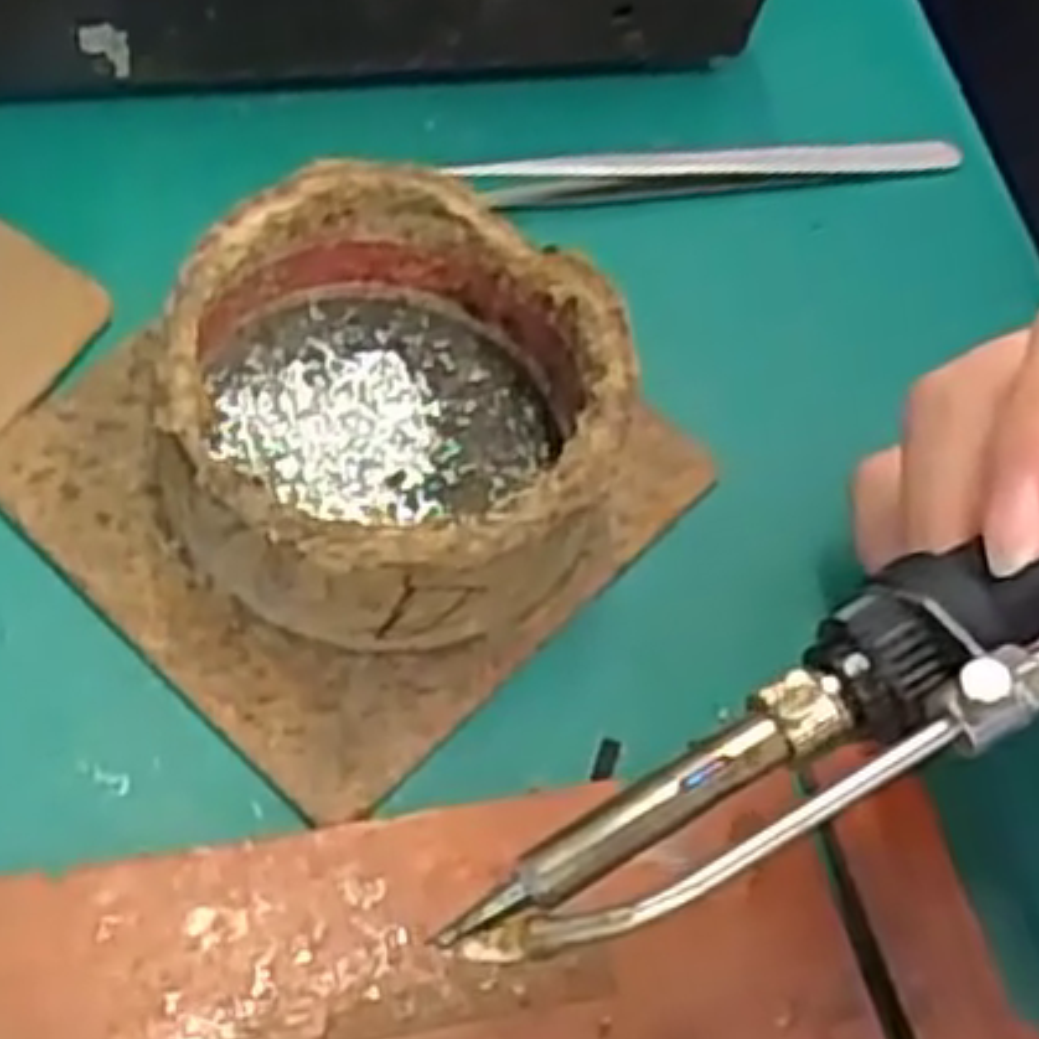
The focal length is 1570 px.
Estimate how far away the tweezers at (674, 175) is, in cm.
35.0
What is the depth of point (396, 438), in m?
0.269
